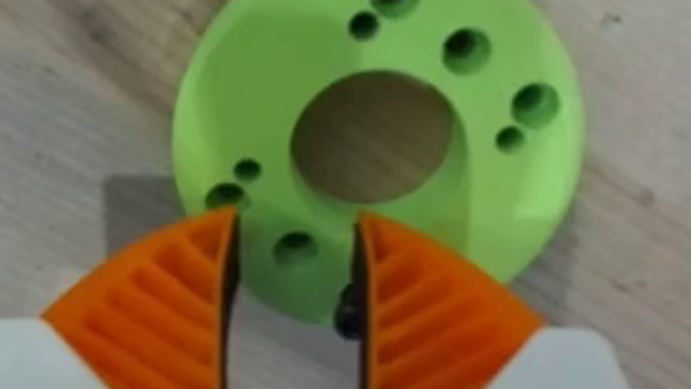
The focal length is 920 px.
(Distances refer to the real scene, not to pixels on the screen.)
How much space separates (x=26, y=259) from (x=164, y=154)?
4.6 centimetres

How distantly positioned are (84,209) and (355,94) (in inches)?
2.82

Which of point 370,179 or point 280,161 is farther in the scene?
point 370,179

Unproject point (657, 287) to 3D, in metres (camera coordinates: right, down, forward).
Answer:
(0.077, 0.023, 0.236)

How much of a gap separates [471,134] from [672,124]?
0.178 ft

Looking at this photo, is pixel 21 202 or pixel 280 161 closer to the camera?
pixel 280 161

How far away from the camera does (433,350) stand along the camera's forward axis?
162mm

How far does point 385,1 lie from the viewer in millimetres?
190

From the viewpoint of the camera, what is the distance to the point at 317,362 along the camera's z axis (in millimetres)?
240

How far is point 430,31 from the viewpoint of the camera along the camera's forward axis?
187 millimetres

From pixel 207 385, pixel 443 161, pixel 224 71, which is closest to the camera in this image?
pixel 207 385

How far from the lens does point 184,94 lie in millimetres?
191

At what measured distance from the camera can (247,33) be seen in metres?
0.186

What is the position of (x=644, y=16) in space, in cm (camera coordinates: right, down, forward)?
(6.5, -4.0, 20.9)

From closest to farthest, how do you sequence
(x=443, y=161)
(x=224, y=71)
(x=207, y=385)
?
(x=207, y=385) → (x=224, y=71) → (x=443, y=161)

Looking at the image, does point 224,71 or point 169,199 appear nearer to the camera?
point 224,71

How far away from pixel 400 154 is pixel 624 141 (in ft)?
0.171

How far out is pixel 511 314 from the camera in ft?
0.554

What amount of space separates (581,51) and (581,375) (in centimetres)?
8.6

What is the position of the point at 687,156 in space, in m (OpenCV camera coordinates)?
(0.079, -0.009, 0.223)

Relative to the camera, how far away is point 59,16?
0.661 ft

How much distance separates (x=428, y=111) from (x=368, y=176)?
21 millimetres

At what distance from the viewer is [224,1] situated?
0.202 meters
